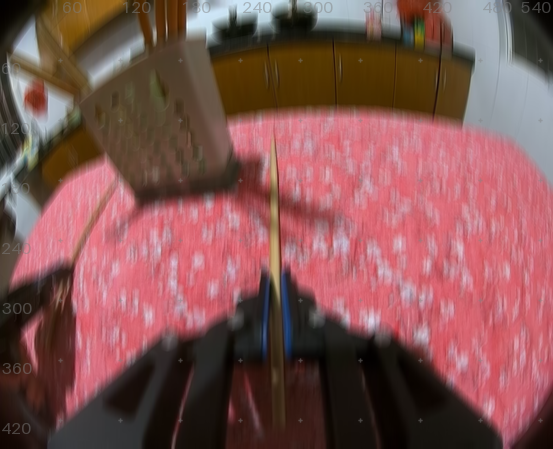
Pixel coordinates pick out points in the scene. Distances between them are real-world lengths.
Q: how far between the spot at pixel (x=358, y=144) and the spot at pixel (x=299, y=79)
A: Just about 1115 millimetres.
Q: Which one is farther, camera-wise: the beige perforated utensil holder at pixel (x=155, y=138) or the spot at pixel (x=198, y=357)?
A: The beige perforated utensil holder at pixel (x=155, y=138) is farther.
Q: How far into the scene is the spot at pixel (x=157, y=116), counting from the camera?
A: Looks like 132 millimetres.
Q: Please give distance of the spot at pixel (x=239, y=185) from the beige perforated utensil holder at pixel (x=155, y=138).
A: I'd say 91 millimetres.
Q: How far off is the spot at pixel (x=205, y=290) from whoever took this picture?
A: About 132 millimetres.
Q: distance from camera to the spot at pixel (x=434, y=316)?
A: Roughly 95 millimetres from the viewpoint.
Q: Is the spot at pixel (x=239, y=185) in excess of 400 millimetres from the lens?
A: no
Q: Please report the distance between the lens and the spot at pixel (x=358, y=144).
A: Close to 221 millimetres.
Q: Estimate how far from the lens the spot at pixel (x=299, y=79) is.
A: 1034 millimetres.
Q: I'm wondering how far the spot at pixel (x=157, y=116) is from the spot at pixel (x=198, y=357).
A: About 165 millimetres apart.
